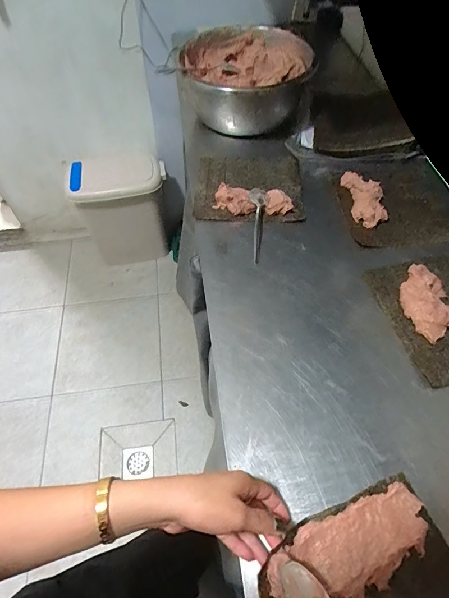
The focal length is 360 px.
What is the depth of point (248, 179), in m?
0.658
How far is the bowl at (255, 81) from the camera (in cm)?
79.3
